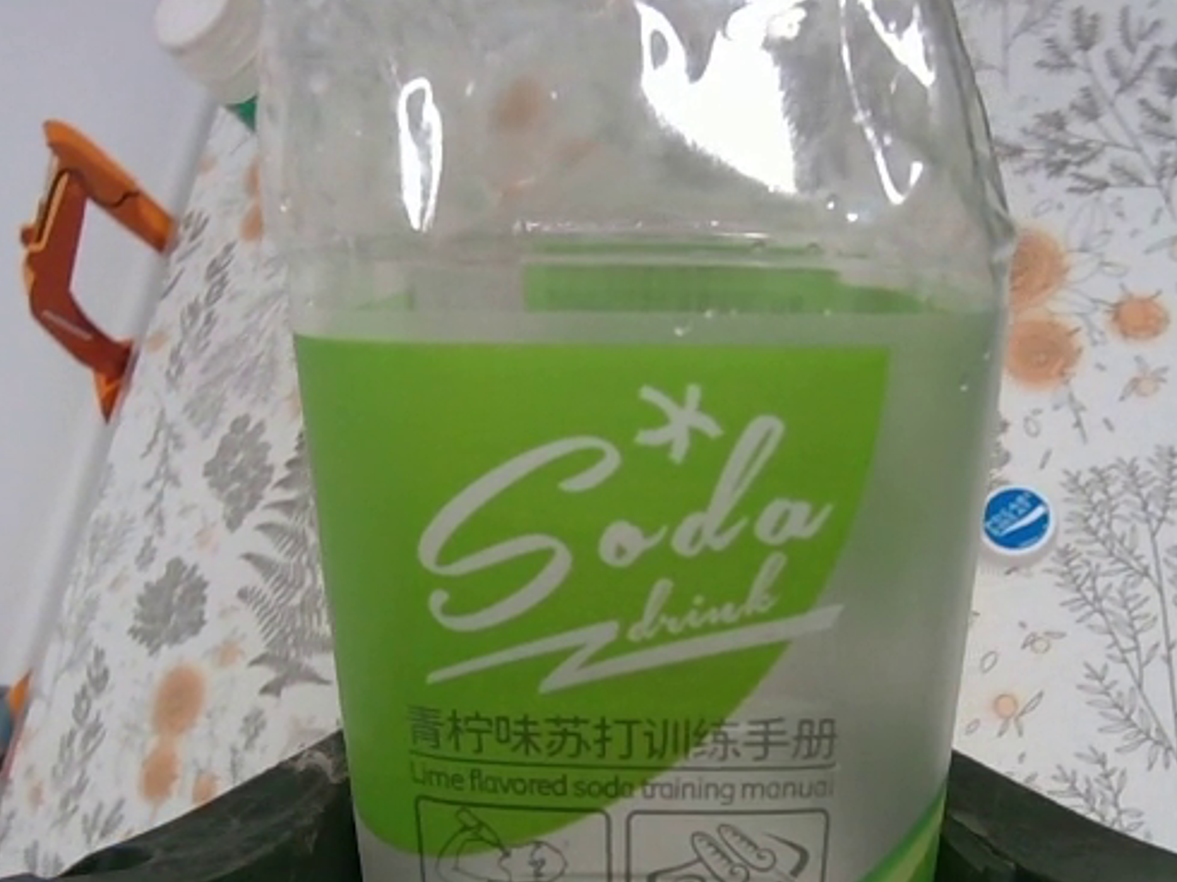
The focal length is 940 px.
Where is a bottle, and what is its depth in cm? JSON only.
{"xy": [644, 614], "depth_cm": 6.9}
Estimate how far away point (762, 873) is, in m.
0.075
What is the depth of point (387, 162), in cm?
6.6
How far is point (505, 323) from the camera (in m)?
0.065
